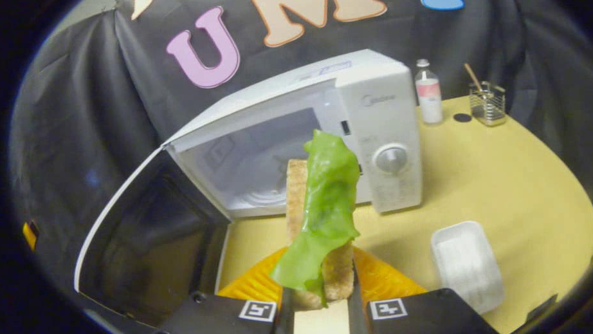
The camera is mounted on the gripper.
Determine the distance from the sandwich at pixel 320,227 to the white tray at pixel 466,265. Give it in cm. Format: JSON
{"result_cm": 27.0}
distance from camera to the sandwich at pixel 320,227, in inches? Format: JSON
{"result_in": 3.7}
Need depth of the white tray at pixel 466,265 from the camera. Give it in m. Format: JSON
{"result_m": 0.182}
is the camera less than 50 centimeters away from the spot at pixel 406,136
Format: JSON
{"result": true}
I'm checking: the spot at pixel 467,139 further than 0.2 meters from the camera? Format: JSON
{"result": true}
